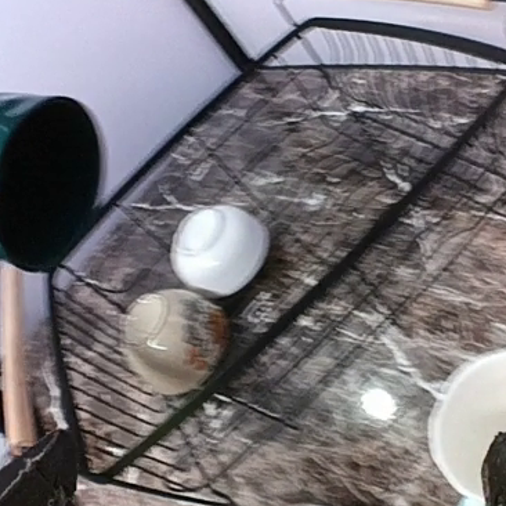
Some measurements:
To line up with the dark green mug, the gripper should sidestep left.
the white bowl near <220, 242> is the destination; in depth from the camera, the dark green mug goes farther
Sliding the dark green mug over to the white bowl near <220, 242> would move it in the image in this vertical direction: down.
